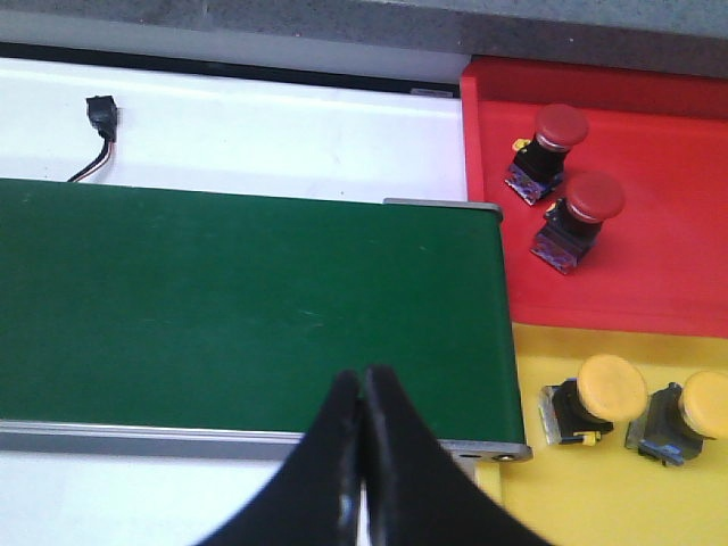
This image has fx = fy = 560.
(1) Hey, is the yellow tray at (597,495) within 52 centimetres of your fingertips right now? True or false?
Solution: true
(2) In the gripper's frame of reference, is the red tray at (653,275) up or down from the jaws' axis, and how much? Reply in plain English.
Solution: The gripper's vertical error to the red tray at (653,275), expressed in its own frame, is 8.9 centimetres down.
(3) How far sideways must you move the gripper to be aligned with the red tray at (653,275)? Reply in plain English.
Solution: Laterally, the red tray at (653,275) lies away from the gripper tips by 21.4 centimetres to the right.
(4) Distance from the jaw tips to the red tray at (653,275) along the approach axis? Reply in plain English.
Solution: The axial distance from the jaws to the red tray at (653,275) is 29.6 centimetres.
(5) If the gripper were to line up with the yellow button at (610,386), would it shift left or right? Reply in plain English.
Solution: The side of the gripper that the yellow button at (610,386) is on is the right.
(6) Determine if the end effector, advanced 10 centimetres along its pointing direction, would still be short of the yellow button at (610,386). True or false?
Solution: true
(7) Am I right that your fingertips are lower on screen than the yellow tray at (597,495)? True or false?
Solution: False.
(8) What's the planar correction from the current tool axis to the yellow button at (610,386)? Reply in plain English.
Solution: The in-plane displacement from the gripper axis to the yellow button at (610,386) amounts to 12.9 centimetres to the right and 9.8 centimetres down.
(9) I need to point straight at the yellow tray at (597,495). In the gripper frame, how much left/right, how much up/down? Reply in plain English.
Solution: The sideways and vertical offset from the gripper's axis to the yellow tray at (597,495) is 14.0 centimetres to the right and 18.3 centimetres down.
